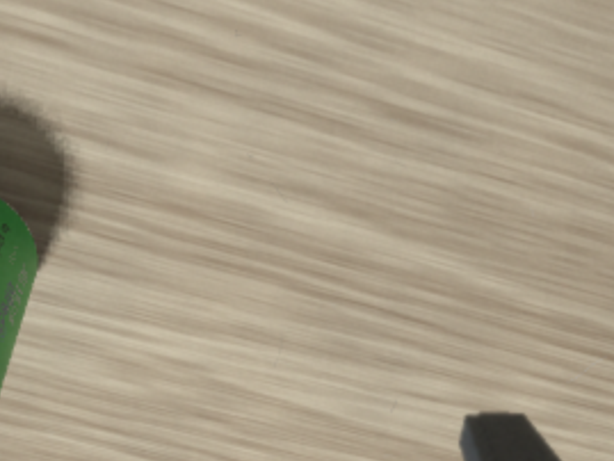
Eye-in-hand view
(1) How much distance separates the camera from the spot at pixel (12, 227) (mm)?
Solution: 355 mm.
(2) Give the depth of the spot at pixel (457, 185) relative to the camera. (in mm)
Solution: 377 mm.
(3) Give the depth of the spot at pixel (97, 185) relative to the camera. (in mm)
Solution: 365 mm.
(4) how far the spot at pixel (158, 165) from the spot at pixel (448, 124)
(in mm)
Solution: 115 mm.
(5) How far is the spot at pixel (158, 165) from me, looking through this camera (mm)?
Solution: 362 mm.
